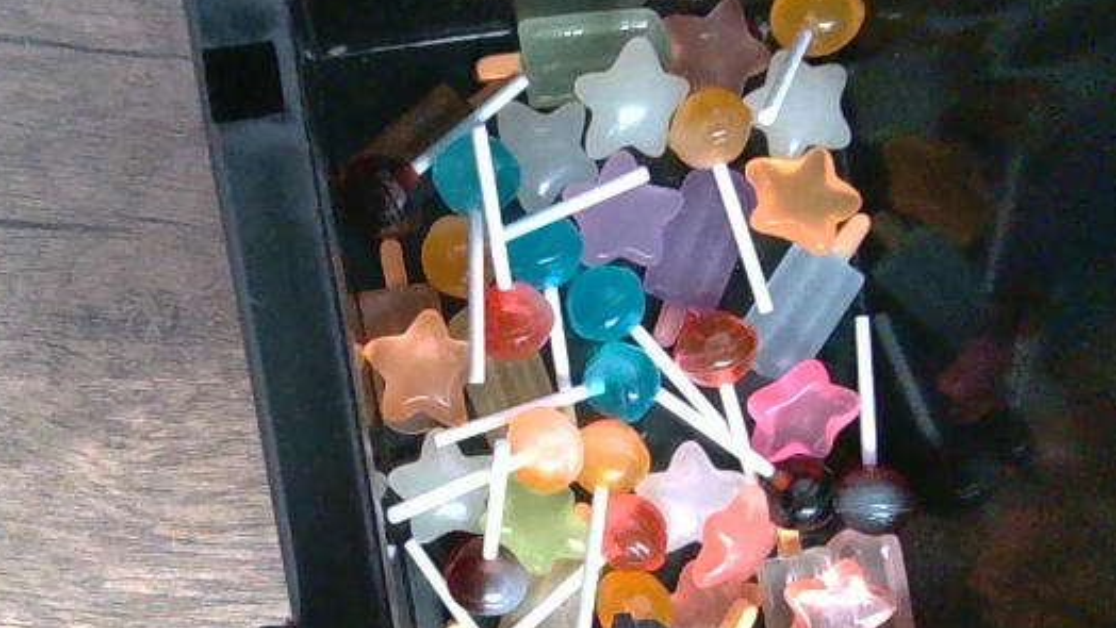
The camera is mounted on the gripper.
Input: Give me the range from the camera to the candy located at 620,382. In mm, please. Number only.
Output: 151
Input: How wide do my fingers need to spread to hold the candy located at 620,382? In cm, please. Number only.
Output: 1.4
